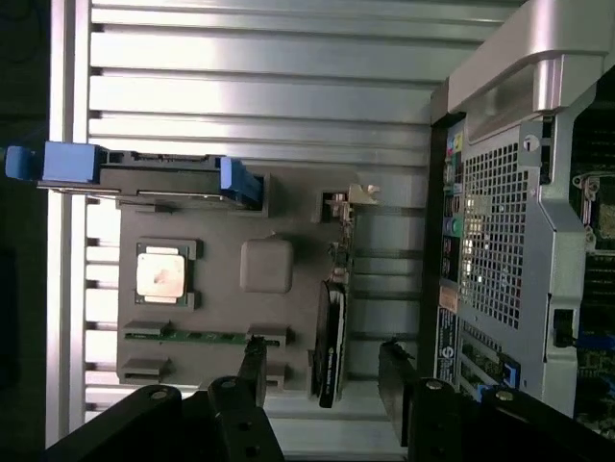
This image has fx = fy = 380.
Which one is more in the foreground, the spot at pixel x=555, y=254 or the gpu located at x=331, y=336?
The spot at pixel x=555, y=254

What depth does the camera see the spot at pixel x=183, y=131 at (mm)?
354 millimeters

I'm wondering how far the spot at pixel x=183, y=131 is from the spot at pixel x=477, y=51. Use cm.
25.4 centimeters

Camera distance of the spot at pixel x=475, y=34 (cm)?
34.9 centimeters

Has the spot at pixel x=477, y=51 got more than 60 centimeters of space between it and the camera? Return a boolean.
False

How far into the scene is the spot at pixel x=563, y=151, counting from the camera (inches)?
8.0 inches

